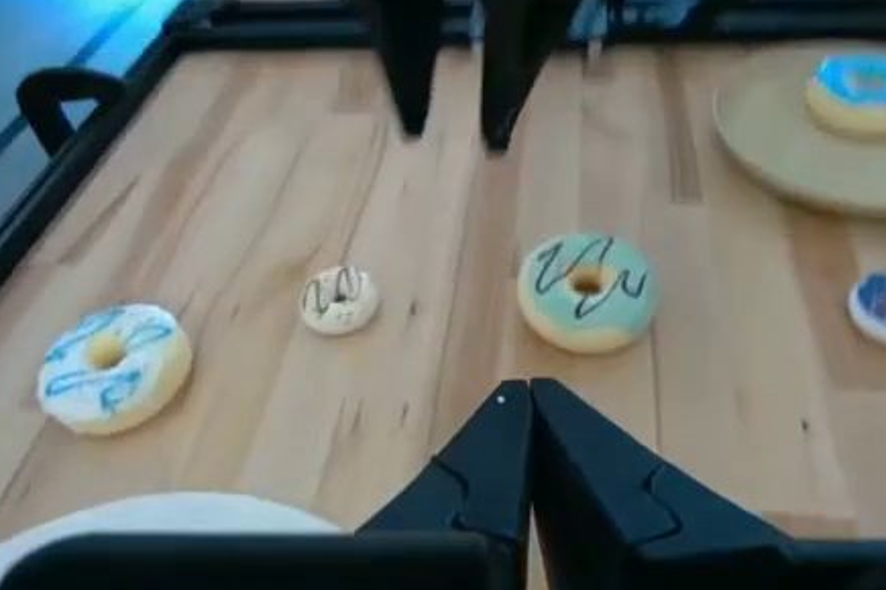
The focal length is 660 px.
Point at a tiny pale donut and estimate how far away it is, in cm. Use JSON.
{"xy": [339, 300], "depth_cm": 41.1}
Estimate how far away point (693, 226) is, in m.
0.45
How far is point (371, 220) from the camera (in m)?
0.48
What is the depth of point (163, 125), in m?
0.59
